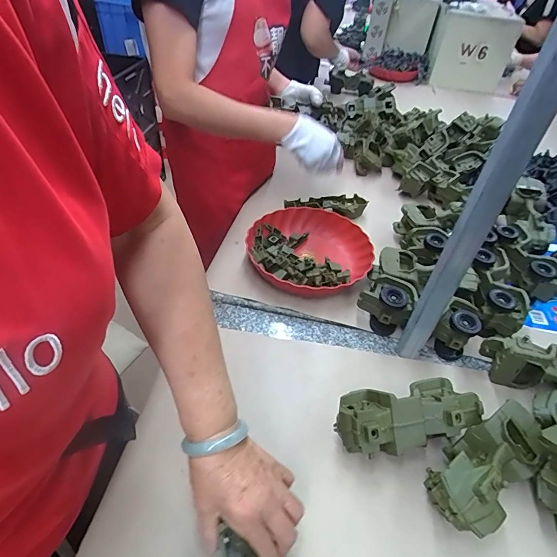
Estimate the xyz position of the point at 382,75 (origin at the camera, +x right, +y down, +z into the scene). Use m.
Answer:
(0.538, -1.055, 1.975)

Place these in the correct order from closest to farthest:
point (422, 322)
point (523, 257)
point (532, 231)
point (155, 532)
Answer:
point (155, 532), point (422, 322), point (523, 257), point (532, 231)

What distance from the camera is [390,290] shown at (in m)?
0.640

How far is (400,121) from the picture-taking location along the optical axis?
1.253 metres

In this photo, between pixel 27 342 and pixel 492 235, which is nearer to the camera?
pixel 27 342

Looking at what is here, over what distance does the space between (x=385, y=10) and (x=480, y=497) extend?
229.9 centimetres

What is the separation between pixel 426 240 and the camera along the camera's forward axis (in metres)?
0.748

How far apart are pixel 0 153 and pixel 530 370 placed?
26.43 inches

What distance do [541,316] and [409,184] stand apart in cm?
44.1

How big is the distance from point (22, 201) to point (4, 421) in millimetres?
99

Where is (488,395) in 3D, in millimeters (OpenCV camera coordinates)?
(329, 184, 598)

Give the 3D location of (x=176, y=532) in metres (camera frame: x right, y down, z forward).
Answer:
(-0.115, 0.287, 0.430)

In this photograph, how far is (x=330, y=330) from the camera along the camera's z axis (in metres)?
0.664

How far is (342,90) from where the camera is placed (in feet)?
5.380

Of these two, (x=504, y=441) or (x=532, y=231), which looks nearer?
(x=504, y=441)

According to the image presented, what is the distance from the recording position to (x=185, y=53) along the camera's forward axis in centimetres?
67.6

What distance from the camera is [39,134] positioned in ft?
0.615

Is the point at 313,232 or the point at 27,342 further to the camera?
the point at 313,232

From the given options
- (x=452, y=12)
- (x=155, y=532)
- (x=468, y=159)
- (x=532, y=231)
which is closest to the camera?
(x=155, y=532)

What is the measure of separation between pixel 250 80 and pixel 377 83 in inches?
43.08

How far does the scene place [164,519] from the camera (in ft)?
1.432

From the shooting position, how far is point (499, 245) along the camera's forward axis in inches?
31.16

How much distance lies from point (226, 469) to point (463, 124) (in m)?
1.160
